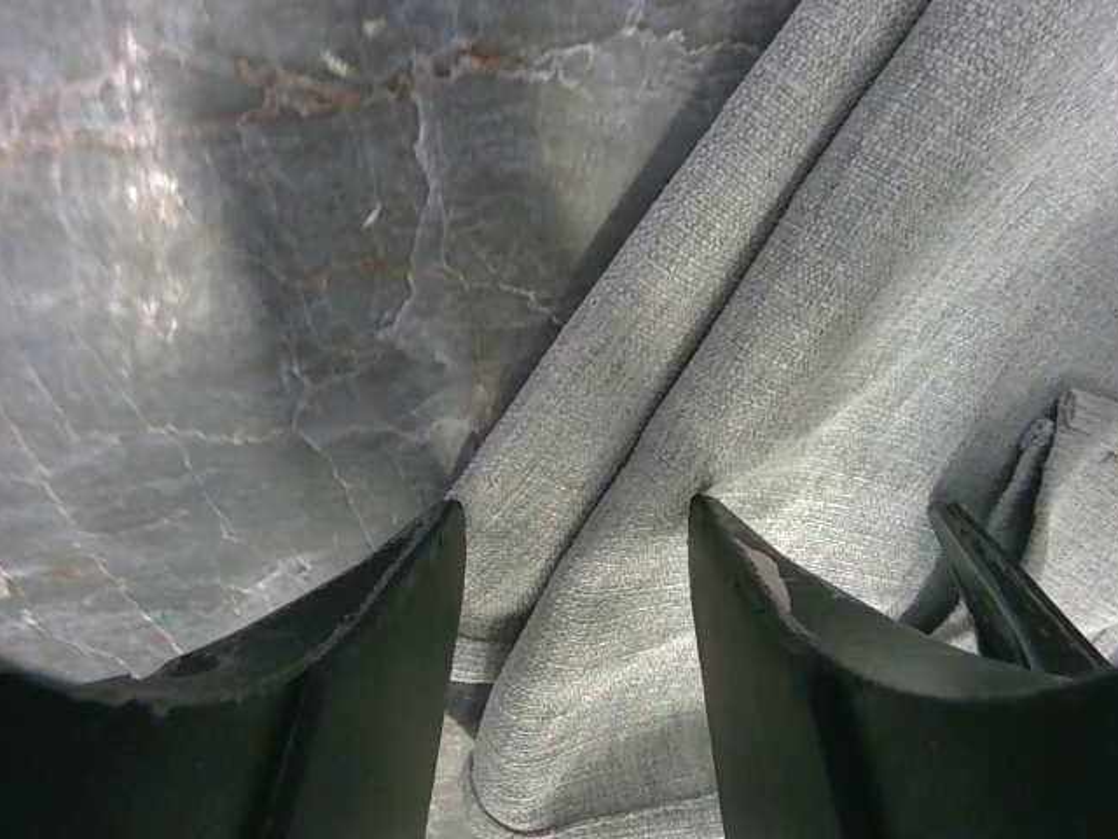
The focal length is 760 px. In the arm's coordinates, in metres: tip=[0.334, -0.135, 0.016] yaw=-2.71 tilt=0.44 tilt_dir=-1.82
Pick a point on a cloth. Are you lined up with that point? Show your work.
Cloth: pixel (979, 217)
Where the gripper would land: (571, 516)
Error right in the image ≈ 0.078 m
Error up in the image ≈ 0.053 m
Image right, in the arm's axes = (cos(yaw), sin(yaw)) = (cos(-2.71), sin(-2.71)) = (-0.908, -0.418)
Image up, in the arm's axes = (-sin(yaw), cos(yaw)) = (0.418, -0.908)
Move = error right * image right + error up * image up = 0.078 * (-0.908, -0.418) + 0.053 * (0.418, -0.908) = (-0.049, -0.081) m
New position = tip + move = (0.334, -0.135) + (-0.049, -0.081) = (0.285, -0.216) m
Length of the move = sqrt((-0.049)^2 + (-0.081)^2) = 0.095 m
Lined up (within 0.02 m)? 0.095 >= 0.02, so no
